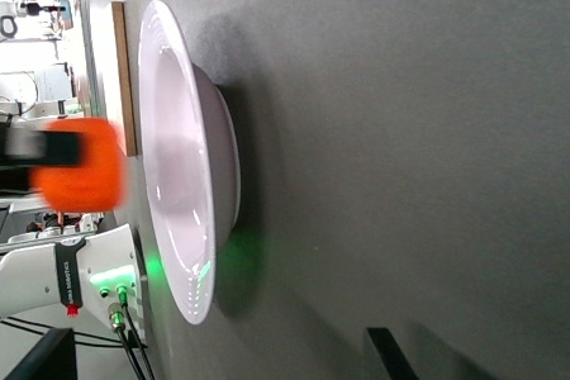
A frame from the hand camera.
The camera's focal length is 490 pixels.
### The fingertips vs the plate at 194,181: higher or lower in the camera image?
lower

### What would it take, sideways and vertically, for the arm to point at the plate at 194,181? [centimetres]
left by 2.3, up by 2.8

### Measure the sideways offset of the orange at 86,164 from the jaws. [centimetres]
left by 8.1

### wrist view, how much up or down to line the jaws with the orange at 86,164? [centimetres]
up by 4.9

